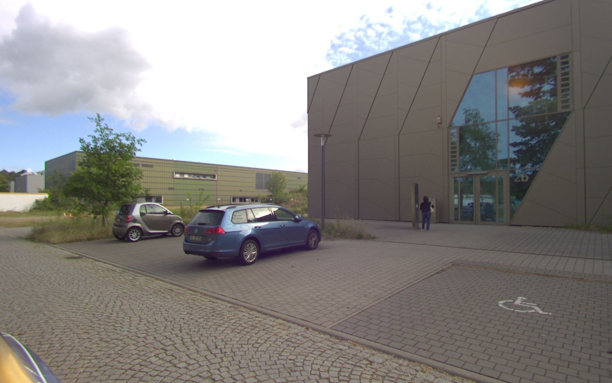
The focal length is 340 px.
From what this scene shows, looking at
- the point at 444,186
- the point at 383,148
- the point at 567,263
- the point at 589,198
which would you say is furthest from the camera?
the point at 383,148

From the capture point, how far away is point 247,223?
8.46m

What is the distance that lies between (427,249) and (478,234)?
4411 mm

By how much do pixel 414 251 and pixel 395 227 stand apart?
6947 millimetres

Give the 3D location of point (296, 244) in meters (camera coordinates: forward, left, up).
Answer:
(9.76, 0.28, -1.50)

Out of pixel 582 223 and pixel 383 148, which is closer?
pixel 582 223

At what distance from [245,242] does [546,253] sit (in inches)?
307

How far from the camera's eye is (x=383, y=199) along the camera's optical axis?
20.2 metres

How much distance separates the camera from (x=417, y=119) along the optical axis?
18.9 metres

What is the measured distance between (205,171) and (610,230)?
75011 mm

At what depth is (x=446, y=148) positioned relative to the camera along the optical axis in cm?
1788

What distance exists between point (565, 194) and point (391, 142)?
8.57m

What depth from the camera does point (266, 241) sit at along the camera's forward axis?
8.76 meters

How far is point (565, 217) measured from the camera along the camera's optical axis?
1458 cm

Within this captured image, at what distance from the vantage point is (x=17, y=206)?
139 feet

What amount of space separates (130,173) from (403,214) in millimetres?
14613

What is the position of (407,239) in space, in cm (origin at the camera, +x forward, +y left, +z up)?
(1237, -371, -170)

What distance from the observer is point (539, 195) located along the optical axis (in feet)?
49.8

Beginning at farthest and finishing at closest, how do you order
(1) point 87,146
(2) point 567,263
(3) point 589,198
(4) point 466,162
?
(4) point 466,162 → (1) point 87,146 → (3) point 589,198 → (2) point 567,263

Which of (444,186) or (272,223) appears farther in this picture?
(444,186)

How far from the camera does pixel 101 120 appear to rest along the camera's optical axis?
16319 mm

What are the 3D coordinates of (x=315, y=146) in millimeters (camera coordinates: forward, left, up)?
(23677, -658, 3034)
